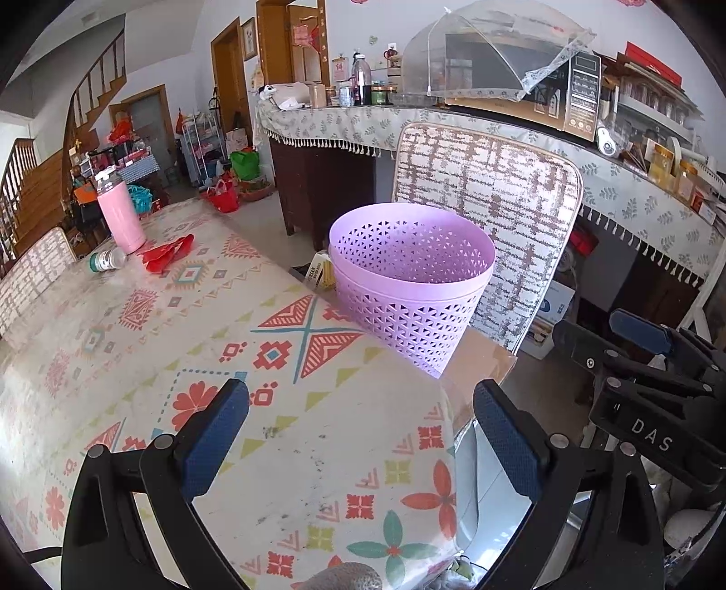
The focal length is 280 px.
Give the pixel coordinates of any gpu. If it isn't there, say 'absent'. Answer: absent
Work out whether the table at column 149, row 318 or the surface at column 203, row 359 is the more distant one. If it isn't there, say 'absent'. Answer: table at column 149, row 318
